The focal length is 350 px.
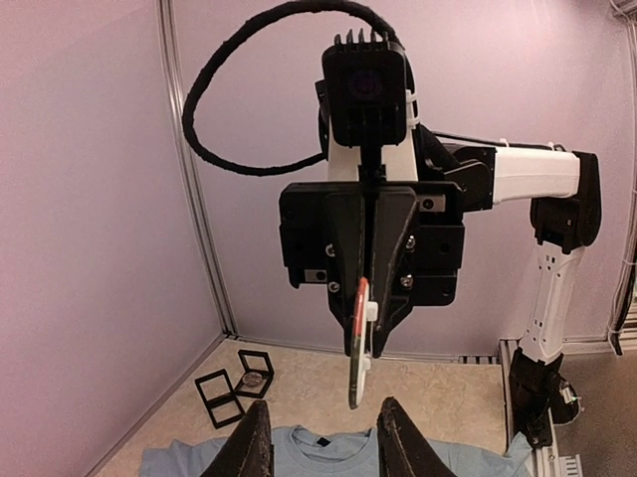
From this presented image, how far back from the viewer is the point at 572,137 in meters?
0.53

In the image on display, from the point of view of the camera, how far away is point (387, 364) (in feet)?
2.42

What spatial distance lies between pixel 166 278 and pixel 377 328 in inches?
29.78

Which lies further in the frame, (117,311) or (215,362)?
(215,362)

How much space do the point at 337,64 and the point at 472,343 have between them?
2.605ft

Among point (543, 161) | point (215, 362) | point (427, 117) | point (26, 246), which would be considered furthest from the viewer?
point (215, 362)

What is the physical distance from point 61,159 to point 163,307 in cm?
40.9

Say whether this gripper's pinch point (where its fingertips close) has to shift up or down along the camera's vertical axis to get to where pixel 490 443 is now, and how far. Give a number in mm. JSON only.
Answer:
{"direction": "down", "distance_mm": 298}

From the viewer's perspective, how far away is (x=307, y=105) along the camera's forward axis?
69.5 cm

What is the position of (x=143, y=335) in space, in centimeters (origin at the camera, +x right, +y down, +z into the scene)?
(-38.9, 21.3, 69.4)

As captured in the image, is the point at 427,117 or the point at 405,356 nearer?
the point at 427,117

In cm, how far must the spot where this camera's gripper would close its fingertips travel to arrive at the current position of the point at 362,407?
60.6

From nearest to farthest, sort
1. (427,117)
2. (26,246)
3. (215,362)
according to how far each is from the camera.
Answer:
(26,246)
(427,117)
(215,362)

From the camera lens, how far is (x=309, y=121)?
2.319 ft

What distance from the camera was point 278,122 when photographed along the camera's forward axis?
0.73m

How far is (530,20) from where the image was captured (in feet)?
1.56

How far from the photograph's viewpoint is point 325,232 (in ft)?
0.54

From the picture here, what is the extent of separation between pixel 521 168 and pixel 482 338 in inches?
22.62

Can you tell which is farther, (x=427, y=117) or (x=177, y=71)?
(x=177, y=71)

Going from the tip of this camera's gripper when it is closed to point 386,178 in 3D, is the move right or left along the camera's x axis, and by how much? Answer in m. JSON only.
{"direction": "right", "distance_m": 0.035}

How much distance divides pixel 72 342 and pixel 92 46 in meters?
0.58

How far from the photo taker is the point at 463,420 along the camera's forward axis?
1.788 ft

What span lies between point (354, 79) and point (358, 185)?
58mm

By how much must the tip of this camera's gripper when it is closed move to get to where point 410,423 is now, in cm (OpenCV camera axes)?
(2.1, -0.6, -1.8)

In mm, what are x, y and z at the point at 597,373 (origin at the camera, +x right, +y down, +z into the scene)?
(586, 283, 540)

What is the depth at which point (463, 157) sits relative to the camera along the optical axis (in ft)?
0.87

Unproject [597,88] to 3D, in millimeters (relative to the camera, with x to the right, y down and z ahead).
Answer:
(523, -283, 473)
